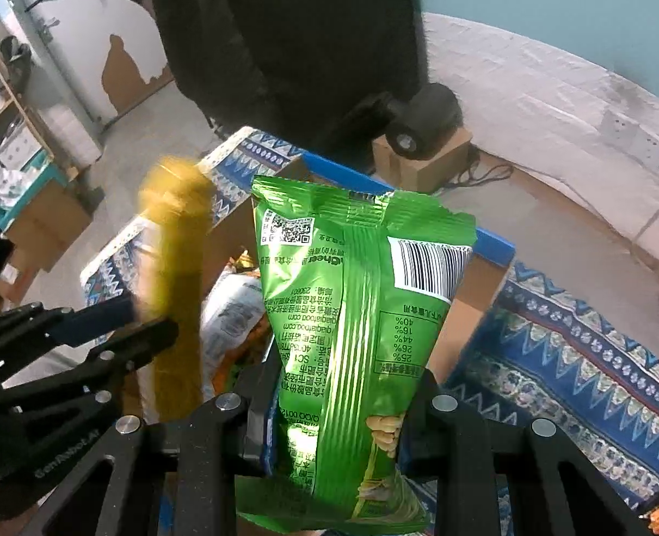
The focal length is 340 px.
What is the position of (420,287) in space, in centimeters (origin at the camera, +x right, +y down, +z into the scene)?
(2.5, 0.5, 8.9)

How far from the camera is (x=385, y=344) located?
0.082 m

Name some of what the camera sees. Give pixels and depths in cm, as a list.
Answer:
- gold pack (177, 296): 16.3 cm
- green peanut bag (351, 340): 8.2 cm
- dark coat (286, 13): 48.3 cm

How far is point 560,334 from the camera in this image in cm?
24.6

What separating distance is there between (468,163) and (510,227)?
9.59 inches

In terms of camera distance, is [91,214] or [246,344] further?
[91,214]

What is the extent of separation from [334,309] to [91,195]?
1804 millimetres

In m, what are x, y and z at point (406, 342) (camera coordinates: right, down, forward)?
(0.020, 0.019, 0.083)

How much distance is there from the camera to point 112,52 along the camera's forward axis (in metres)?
1.556

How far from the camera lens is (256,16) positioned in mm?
458

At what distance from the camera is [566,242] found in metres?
0.691

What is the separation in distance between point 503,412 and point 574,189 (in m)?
0.738

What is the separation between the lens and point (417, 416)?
75 mm

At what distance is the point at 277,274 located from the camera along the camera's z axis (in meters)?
0.094

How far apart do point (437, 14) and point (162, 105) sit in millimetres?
1761

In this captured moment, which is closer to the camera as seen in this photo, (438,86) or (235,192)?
(235,192)

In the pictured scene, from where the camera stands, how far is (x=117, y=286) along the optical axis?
0.408 m

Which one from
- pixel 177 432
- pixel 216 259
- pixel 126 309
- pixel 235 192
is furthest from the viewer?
pixel 235 192
